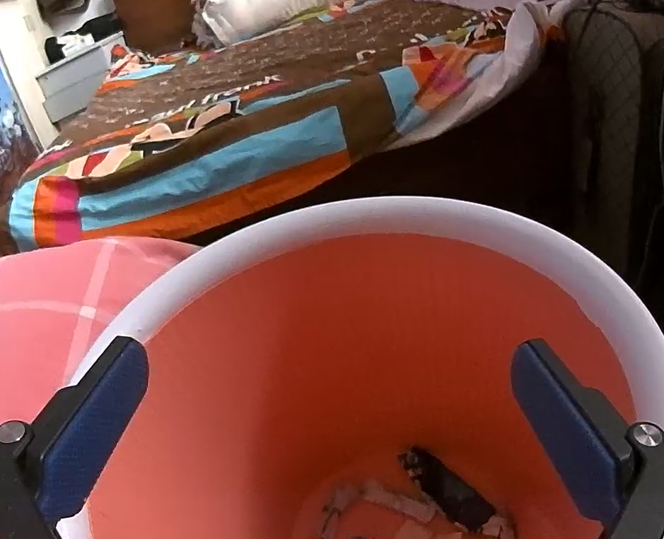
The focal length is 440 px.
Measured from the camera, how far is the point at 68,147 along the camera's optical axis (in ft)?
2.986

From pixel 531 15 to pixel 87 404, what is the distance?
65.9 centimetres

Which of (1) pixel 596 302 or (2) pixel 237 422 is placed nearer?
(1) pixel 596 302

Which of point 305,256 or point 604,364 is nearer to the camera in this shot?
point 604,364

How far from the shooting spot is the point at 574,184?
60.6cm

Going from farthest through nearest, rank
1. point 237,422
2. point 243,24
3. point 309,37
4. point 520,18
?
point 243,24, point 309,37, point 520,18, point 237,422

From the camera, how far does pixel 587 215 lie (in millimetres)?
607

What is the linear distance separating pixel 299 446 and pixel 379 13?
135.1 centimetres

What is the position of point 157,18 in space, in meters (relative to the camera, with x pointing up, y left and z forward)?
(1.280, 0.915, 1.857)

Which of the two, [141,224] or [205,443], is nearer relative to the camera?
[205,443]

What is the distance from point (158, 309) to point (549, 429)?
205 millimetres

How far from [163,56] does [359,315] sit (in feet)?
6.605

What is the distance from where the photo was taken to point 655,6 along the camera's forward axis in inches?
15.70

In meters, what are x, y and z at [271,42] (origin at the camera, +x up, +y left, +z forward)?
(0.753, 0.204, 1.307)

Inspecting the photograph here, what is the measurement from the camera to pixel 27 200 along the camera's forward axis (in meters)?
0.522

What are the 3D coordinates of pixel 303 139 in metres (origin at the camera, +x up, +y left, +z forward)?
(0.163, 0.036, 0.530)

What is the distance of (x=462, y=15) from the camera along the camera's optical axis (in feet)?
3.196

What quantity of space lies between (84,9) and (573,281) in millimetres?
2643

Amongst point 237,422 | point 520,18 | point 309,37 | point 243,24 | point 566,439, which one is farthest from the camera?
point 243,24

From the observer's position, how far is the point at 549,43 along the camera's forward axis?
1.649ft

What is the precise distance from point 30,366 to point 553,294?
27.7cm

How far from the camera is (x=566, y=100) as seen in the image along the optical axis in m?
0.546

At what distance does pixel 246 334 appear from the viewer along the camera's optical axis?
268 mm
